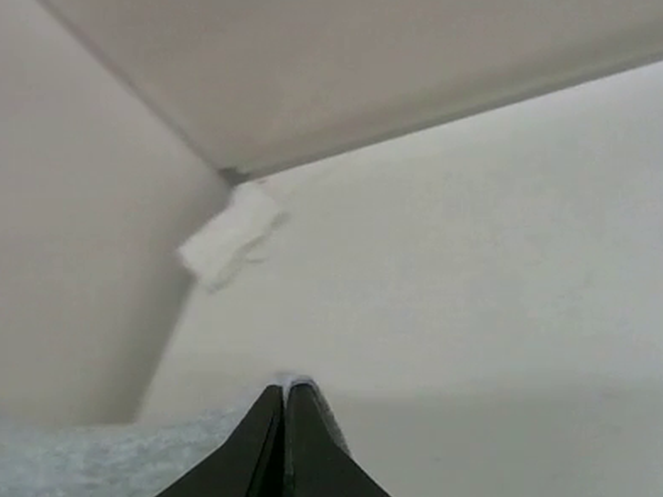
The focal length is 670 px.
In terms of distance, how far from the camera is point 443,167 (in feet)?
2.566

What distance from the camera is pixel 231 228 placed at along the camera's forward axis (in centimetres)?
94.8

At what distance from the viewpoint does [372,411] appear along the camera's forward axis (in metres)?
0.633

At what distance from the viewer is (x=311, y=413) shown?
0.401 ft

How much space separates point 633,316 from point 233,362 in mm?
455

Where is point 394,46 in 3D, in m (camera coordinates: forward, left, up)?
(0.814, -0.073, 0.236)

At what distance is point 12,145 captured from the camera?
0.866m

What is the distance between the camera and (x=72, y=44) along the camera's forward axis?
950mm

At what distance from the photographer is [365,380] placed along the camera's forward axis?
660 mm

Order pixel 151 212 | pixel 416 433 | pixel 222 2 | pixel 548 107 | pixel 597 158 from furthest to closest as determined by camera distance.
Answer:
1. pixel 151 212
2. pixel 222 2
3. pixel 548 107
4. pixel 597 158
5. pixel 416 433

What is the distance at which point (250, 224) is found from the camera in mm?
932

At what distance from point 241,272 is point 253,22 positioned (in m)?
0.314

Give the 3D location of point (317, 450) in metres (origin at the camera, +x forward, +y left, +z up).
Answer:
(0.101, 0.002, -0.031)

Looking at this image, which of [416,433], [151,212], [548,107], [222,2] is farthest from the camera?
[151,212]

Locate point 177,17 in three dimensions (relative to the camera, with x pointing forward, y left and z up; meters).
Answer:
(0.866, 0.196, 0.290)

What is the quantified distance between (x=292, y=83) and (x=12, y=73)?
364 millimetres

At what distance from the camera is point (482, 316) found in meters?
0.624

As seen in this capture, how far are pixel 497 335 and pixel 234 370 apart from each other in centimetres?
33.1

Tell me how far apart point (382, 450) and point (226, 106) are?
590mm

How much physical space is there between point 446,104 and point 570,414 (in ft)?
1.489

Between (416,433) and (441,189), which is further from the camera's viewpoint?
(441,189)

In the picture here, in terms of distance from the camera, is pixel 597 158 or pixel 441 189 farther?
pixel 441 189
